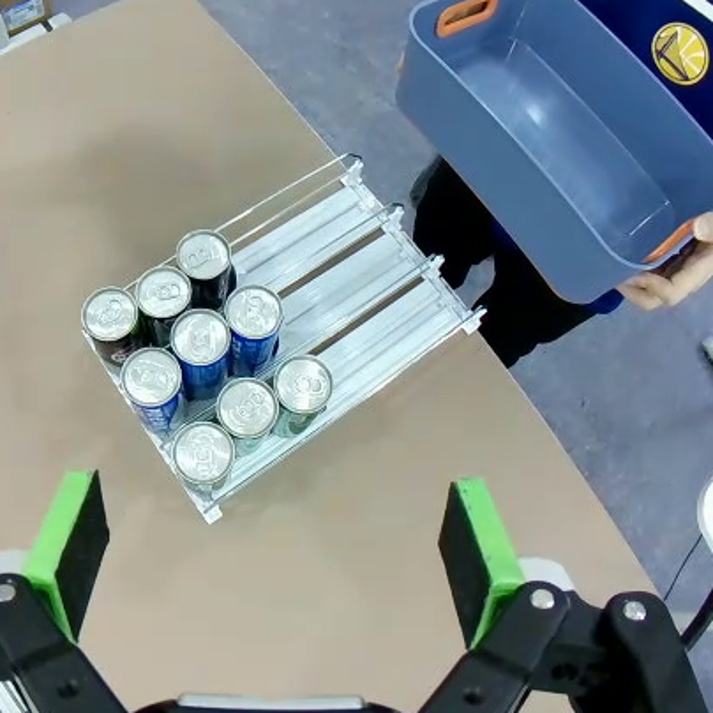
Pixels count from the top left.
Q: What does one of the cans measure across?
A. 1.8 inches
B. 1.0 inches
C. 3.2 inches
D. 0.5 inches
A: A
Q: Check which of the cans and the dispenser is farther from the camera.
A. the dispenser
B. the cans
A: A
Q: Please tell me the depth of the bin as seen from the camera.
A. 21.7 inches
B. 14.8 inches
A: A
